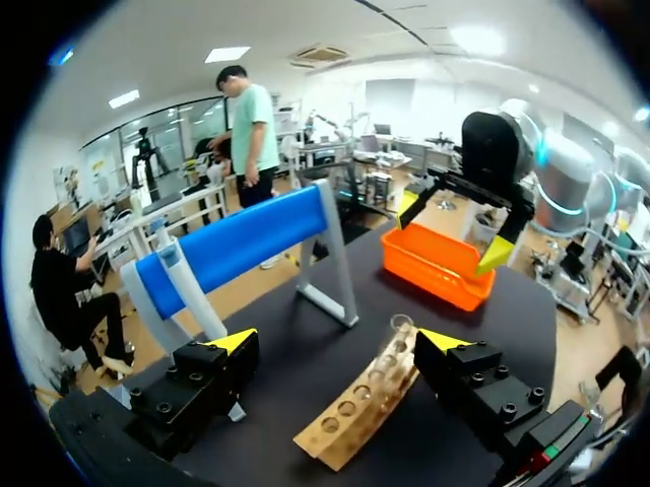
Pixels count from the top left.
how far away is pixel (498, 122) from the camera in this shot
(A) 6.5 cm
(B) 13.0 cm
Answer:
B
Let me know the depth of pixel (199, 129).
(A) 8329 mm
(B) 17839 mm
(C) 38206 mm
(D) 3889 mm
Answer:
D
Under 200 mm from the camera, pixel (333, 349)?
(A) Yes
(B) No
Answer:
B
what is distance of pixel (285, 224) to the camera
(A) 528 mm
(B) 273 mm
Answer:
B
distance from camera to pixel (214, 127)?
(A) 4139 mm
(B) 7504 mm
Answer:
A
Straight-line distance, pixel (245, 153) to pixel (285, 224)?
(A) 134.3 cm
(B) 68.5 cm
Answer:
A
